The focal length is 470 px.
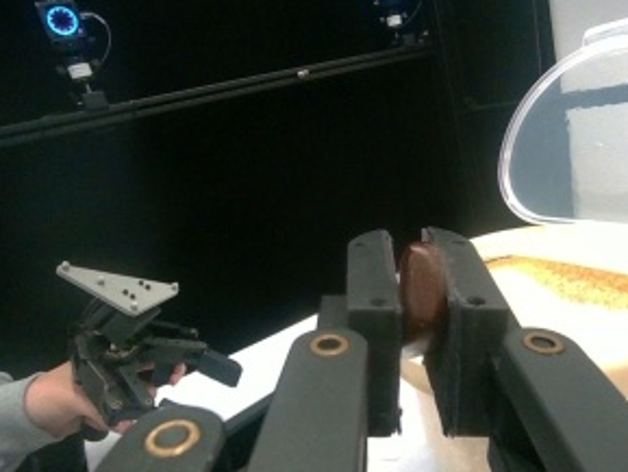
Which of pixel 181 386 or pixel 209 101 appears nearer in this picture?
pixel 181 386

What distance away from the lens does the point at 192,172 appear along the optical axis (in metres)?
1.207

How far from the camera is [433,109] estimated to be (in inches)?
59.31

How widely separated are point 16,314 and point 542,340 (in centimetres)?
123.8

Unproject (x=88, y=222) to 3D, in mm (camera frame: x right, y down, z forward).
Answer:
(-506, -29, 1126)

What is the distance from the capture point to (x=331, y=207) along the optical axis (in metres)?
1.392

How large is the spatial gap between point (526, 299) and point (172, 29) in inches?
42.84

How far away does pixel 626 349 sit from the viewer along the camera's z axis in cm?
19.5

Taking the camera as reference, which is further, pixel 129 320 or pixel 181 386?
pixel 181 386

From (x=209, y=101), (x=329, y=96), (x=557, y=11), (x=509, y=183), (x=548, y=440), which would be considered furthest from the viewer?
(x=557, y=11)

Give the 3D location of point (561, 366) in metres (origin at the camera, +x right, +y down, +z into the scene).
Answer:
(0.035, 0.018, 0.062)

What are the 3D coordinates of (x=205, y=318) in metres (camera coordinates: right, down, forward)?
(-0.281, 0.217, 1.274)

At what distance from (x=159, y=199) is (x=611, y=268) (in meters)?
1.070

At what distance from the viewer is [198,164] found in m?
1.211

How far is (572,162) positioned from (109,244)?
1.061 meters

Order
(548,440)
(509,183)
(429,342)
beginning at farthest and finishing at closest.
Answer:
(509,183)
(429,342)
(548,440)

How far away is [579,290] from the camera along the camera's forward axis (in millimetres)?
303

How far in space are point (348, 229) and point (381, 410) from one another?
1351 millimetres

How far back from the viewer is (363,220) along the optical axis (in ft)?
4.741

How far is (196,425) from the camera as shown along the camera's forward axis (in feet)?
0.195

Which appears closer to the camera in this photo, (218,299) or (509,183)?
(509,183)

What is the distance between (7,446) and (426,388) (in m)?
0.385

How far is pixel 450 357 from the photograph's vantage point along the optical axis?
0.077m
